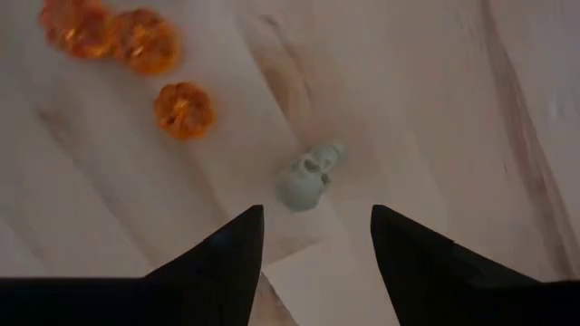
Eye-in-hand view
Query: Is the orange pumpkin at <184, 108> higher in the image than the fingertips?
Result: yes
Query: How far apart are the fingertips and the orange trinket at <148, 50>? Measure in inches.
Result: 3.5
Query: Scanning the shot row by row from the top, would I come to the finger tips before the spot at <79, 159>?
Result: no
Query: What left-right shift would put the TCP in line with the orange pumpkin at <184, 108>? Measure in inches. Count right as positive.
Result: -2.1
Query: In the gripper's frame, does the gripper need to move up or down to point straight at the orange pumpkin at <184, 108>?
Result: up
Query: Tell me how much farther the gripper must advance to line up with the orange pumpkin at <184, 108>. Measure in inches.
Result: 0.8
